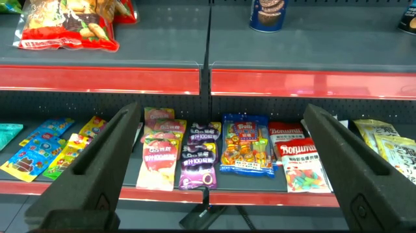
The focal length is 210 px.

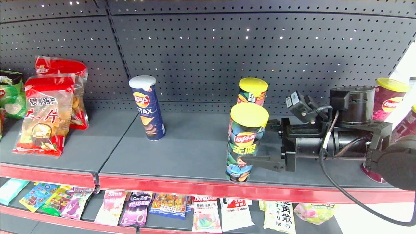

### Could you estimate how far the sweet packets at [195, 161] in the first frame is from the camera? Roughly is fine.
I'd say 650 mm.

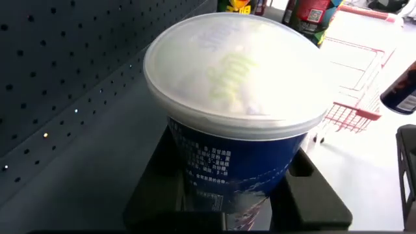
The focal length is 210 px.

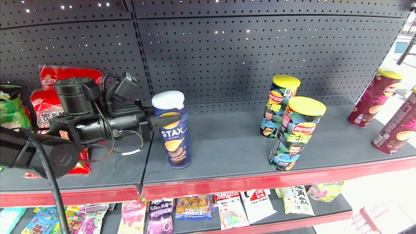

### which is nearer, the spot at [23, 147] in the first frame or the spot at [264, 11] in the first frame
The spot at [264, 11] in the first frame, it seems.

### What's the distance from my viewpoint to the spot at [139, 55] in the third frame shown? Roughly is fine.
Roughly 409 mm.

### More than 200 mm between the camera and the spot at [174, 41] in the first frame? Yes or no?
yes

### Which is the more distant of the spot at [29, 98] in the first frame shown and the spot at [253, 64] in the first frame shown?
The spot at [29, 98] in the first frame shown lies farther out.

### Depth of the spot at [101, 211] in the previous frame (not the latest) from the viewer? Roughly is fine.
I'd say 248 mm.

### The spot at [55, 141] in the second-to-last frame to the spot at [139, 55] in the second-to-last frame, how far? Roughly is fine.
Roughly 210 mm in a straight line.

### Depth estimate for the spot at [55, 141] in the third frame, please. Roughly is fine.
282 mm.

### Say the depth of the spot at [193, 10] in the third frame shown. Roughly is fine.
Depth: 598 mm.

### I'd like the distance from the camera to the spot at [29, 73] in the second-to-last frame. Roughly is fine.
Its depth is about 230 mm.

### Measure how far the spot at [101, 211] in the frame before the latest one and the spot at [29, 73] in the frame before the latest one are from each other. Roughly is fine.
They're about 172 mm apart.

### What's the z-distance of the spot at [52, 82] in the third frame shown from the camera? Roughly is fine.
Estimated at 257 mm.

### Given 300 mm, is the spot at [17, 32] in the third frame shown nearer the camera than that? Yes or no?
yes

